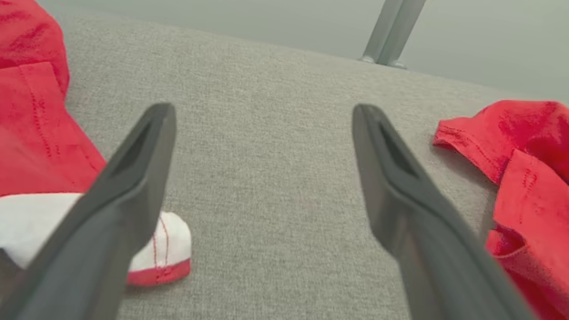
Say which is nearer to the lens: the spot at pixel <318, 161> or the spot at pixel <0, 183>.

The spot at pixel <0, 183>, it seems.

Say which is nearer to the lens: the spot at pixel <109, 255> or the spot at pixel <237, 73>.

The spot at pixel <109, 255>, it seems.

Say which is nearer to the lens: the spot at pixel <418, 108> or the spot at pixel <452, 21>.

The spot at pixel <418, 108>, it seems.

Looking at this photo, what's the depth of the spot at pixel <502, 165>?

The spot at pixel <502, 165> sits about 32.7 centimetres away.

